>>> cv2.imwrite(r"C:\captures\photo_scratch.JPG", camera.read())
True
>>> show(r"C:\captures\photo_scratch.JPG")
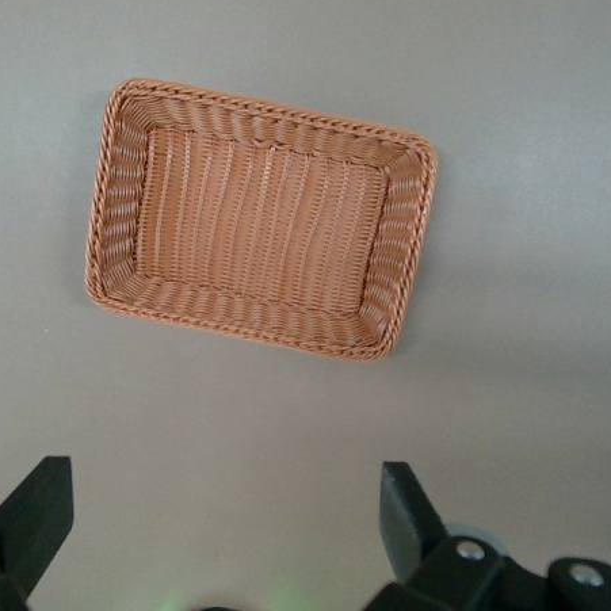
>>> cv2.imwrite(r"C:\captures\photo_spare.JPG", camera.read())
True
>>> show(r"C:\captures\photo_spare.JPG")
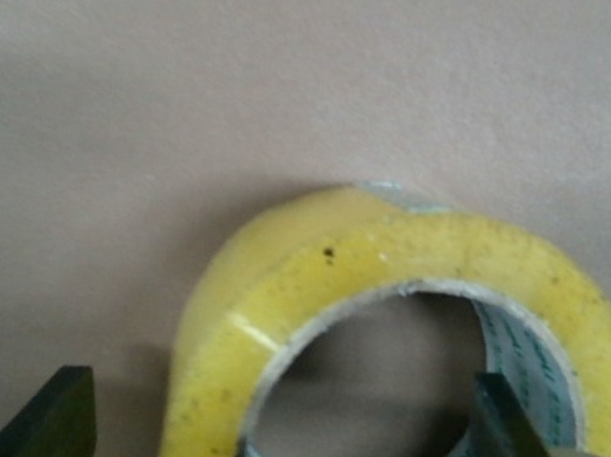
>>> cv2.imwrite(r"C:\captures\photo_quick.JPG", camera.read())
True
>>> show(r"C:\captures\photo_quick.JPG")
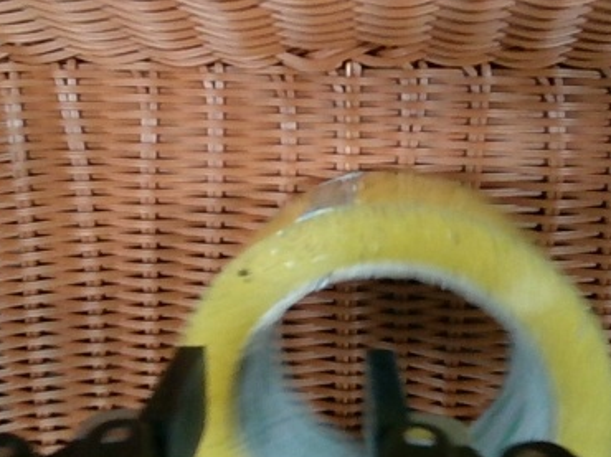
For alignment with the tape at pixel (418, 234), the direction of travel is right.
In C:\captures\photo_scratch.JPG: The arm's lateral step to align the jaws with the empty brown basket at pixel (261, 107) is 1.1cm to the right.
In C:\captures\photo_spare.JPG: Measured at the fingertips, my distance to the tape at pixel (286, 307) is 5.7cm.
